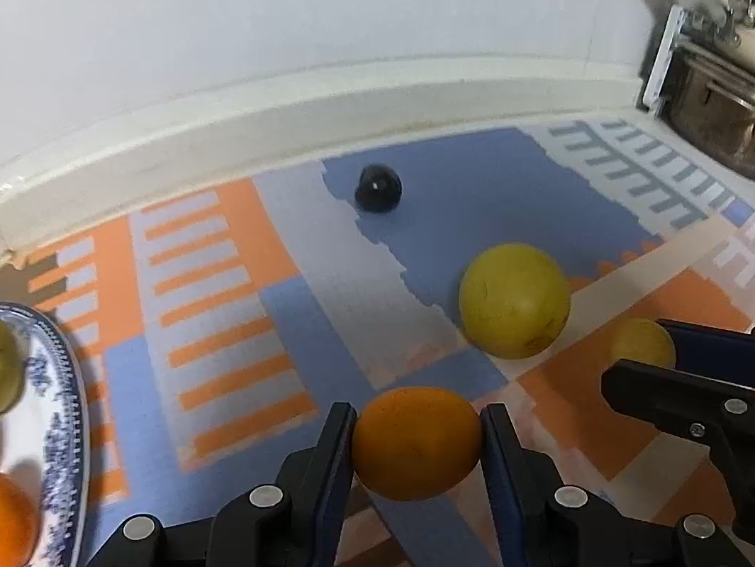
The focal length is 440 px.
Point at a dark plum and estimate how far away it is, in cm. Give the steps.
Pixel: (378, 188)
Endpoints: (374, 213), (383, 165)
Span in the image = √((383 − 374)² + (213 − 165)²) = 49 px
Actual span ≈ 3.0 cm
Distance = focal length × actual span ÷ span in the image = 440 × 3.0 ÷ 49 = 26.9 cm
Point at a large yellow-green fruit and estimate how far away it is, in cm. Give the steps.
Pixel: (512, 300)
Endpoints: (514, 243), (514, 360)
Span in the image = 360 − 243 = 117 px
Actual span ≈ 4.9 cm
Distance = focal length × actual span ÷ span in the image = 440 × 4.9 ÷ 117 = 18.4 cm
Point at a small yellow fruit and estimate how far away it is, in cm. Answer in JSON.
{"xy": [641, 342], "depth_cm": 13.8}
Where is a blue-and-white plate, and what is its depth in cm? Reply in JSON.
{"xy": [62, 390], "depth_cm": 14.1}
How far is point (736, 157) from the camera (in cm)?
41.2
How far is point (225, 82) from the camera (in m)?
0.26
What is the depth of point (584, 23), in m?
0.38
